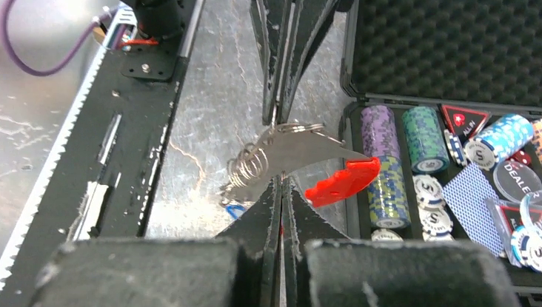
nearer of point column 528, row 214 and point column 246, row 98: point column 528, row 214
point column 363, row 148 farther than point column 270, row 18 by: 21.3 cm
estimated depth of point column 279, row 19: 14.1 cm
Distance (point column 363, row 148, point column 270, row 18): 24.3 cm
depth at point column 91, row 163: 38.8 cm
